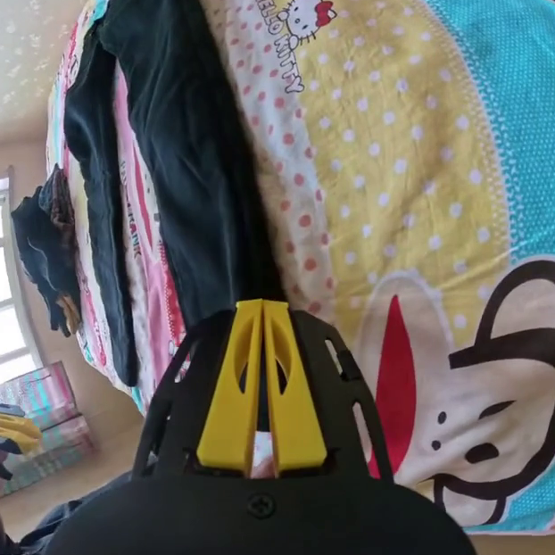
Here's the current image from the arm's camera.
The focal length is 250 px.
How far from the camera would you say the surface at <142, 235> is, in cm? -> 35.7 centimeters
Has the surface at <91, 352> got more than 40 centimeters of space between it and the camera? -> yes
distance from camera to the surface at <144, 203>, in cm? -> 32.6 centimeters
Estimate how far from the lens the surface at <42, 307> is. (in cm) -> 124.5 centimeters
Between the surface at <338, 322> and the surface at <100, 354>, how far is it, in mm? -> 904 millimeters
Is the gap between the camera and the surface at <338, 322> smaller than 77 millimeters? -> no
